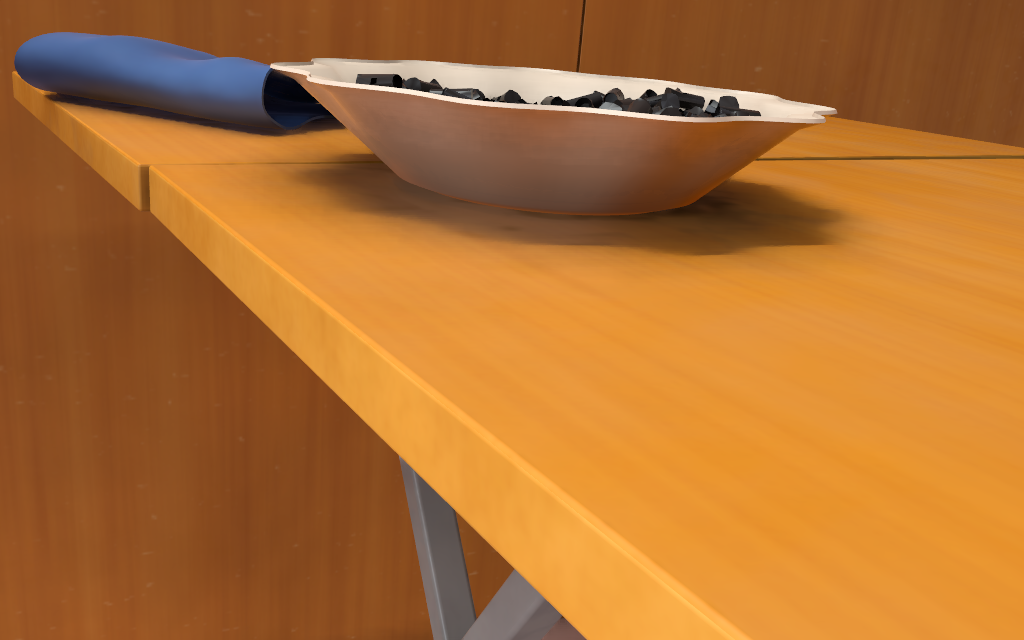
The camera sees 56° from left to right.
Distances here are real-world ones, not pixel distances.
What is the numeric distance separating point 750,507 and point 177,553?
89.0cm

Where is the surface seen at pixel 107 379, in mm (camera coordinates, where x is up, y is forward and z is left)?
(-52, 835, 353)

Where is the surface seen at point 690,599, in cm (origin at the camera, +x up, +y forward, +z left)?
(-2.9, 9.8, -1.8)

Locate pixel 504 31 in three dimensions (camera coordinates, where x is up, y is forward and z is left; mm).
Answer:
(266, 884, 7)

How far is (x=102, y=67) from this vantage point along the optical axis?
423 millimetres

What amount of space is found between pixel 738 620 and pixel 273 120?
13.64 inches

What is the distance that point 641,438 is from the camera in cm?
13.5

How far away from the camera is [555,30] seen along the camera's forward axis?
0.904m

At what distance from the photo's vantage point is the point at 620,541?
0.355 ft

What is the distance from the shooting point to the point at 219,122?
0.423 m

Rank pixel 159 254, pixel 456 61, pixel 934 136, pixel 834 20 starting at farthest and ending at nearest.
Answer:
1. pixel 834 20
2. pixel 456 61
3. pixel 159 254
4. pixel 934 136

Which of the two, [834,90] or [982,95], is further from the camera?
[982,95]

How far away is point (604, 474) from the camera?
0.405ft

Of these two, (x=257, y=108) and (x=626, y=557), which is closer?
(x=626, y=557)

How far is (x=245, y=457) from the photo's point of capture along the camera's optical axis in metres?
0.910

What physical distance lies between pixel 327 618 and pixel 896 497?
37.70 inches

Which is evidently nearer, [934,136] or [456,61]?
[934,136]

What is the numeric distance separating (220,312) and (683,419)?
0.770 m

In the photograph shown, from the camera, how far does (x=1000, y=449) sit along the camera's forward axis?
0.142m

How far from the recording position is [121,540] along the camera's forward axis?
2.906 ft

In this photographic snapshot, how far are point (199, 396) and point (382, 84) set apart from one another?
64.1cm

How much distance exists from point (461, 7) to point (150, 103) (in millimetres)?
489

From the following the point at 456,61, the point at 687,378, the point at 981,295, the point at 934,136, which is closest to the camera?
the point at 687,378
